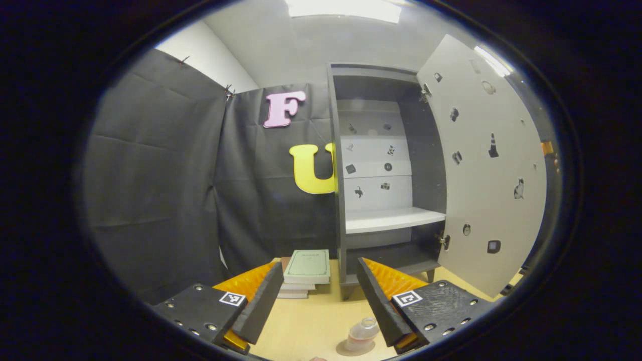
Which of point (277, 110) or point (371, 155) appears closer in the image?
point (371, 155)

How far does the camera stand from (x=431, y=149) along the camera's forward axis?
1.649 feet

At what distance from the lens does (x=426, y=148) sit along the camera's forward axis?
0.540m

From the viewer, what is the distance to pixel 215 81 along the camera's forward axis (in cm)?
85.4

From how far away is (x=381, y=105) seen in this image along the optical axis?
2.434 feet

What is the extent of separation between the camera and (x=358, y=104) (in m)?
0.754

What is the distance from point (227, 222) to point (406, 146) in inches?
46.95

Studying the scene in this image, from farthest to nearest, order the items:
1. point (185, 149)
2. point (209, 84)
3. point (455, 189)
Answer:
point (209, 84) > point (185, 149) > point (455, 189)

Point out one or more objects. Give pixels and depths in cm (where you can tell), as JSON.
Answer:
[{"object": "cabinet", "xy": [386, 165], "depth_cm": 71.5}, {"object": "wooden table", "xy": [311, 323]}, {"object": "white shelf", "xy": [393, 219], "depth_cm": 46.6}, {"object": "round coaster", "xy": [351, 348]}]

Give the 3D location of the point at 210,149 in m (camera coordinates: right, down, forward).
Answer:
(-0.750, -0.255, 0.899)

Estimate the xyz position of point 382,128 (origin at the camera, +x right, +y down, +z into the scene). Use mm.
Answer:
(327, -312, 732)

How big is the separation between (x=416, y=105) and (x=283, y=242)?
3.673 feet

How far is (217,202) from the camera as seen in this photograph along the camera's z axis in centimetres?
91.8

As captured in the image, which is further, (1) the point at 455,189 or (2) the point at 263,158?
(2) the point at 263,158

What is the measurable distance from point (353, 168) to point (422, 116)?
1.380ft

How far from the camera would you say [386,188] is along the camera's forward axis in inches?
27.82

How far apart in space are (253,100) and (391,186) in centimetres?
121.8

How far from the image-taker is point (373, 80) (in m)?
0.508
